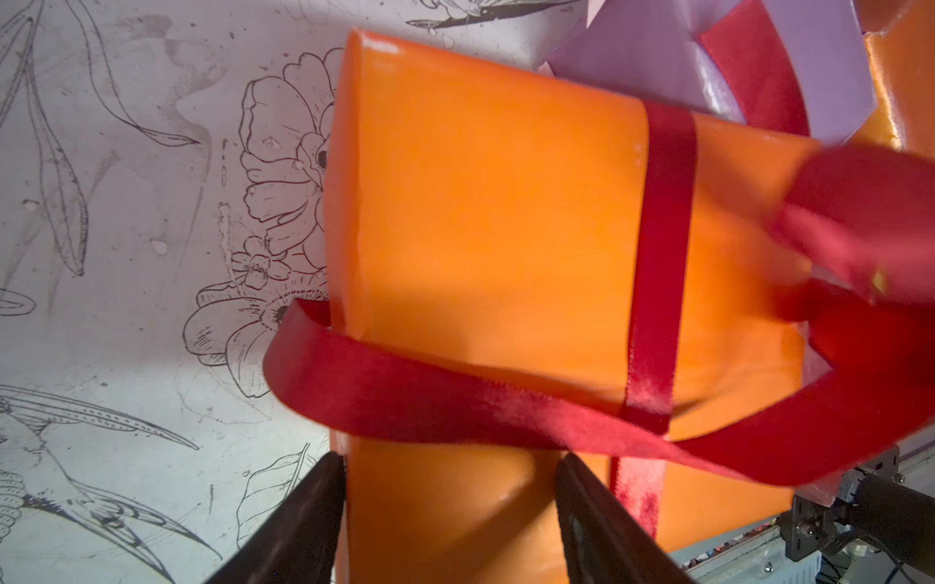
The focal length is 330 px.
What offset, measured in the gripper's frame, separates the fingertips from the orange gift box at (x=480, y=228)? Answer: Estimate: 0.7 cm to the right, 6.4 cm up and 1.5 cm forward.
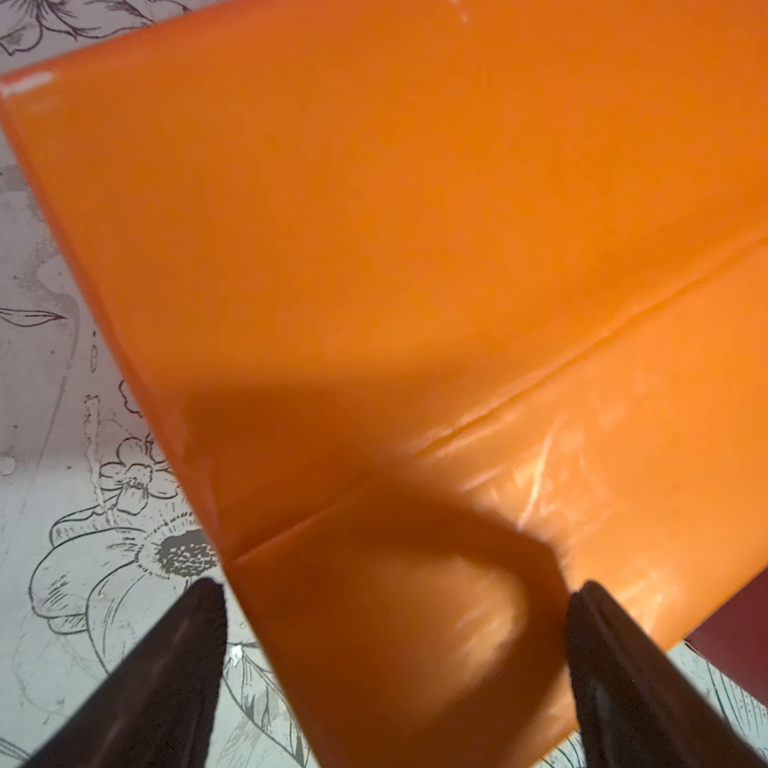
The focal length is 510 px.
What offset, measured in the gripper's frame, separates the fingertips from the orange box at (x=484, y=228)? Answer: Estimate: 1.6 cm to the right, 5.9 cm up and 2.9 cm forward.
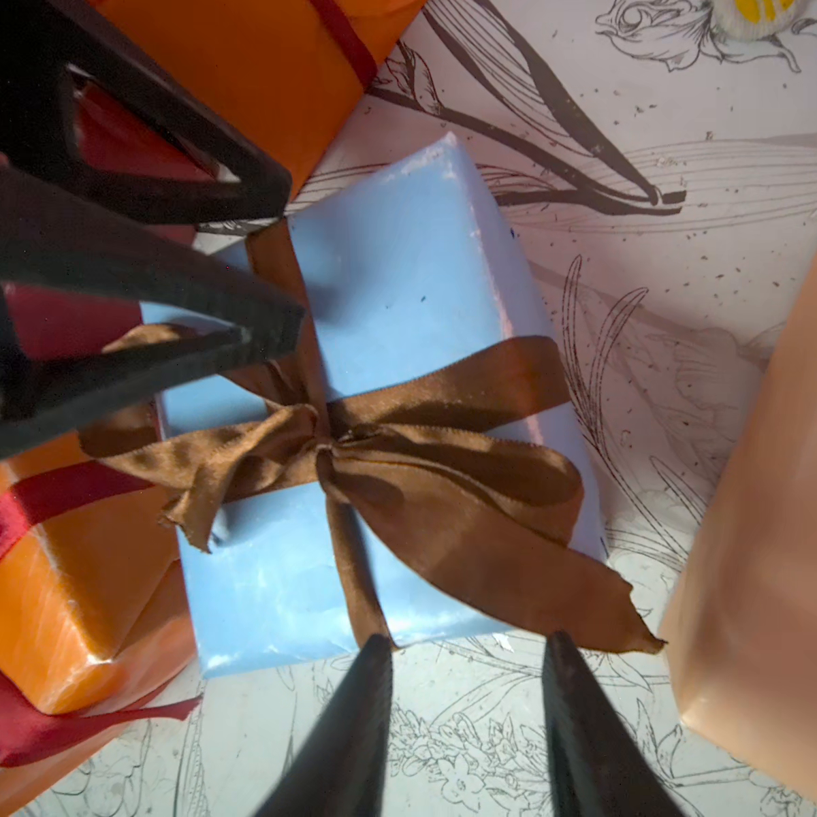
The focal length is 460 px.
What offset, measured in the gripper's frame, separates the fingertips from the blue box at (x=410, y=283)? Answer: Estimate: 1.7 cm to the left, 5.6 cm up and 7.1 cm forward.
